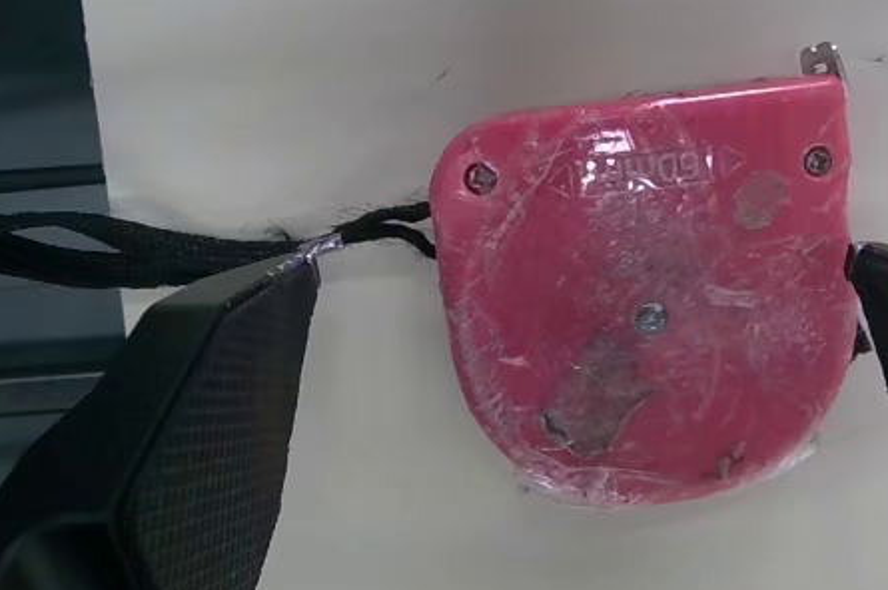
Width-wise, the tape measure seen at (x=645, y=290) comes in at 5.3 cm.
